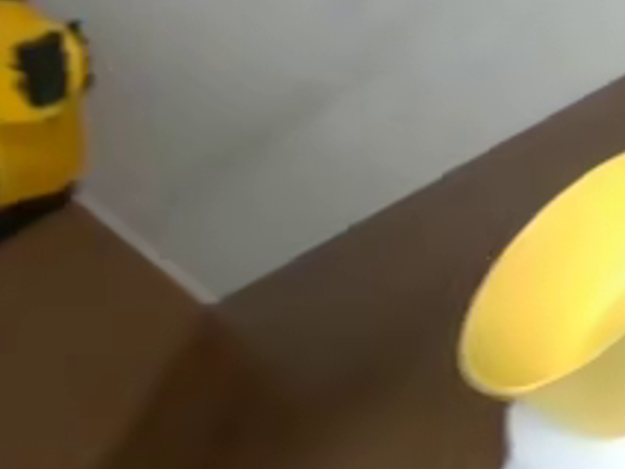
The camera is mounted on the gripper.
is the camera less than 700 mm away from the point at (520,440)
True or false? True
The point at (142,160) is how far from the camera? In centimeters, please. 106.6
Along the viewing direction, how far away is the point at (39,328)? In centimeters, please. 109.7
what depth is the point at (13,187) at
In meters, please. 0.335
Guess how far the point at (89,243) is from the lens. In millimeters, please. 1166
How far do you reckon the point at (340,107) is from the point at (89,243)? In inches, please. 16.7
